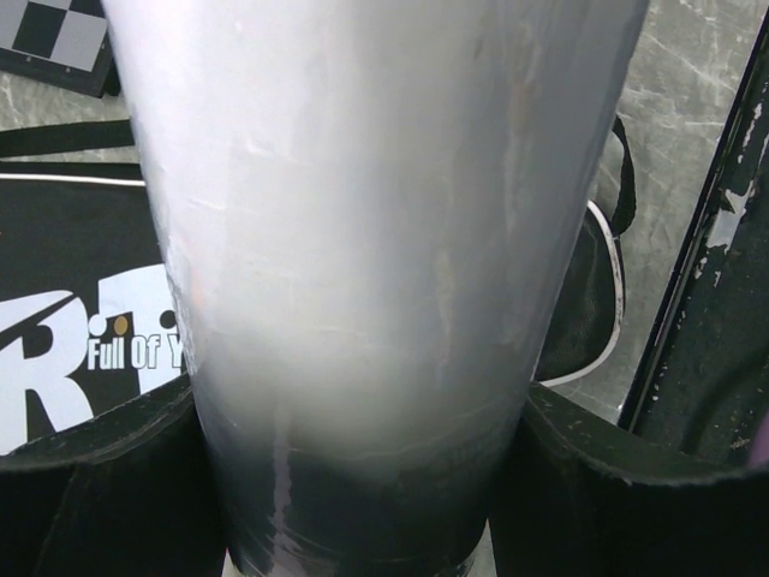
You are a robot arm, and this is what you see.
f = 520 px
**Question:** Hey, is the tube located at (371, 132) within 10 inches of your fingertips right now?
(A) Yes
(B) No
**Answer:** (A)

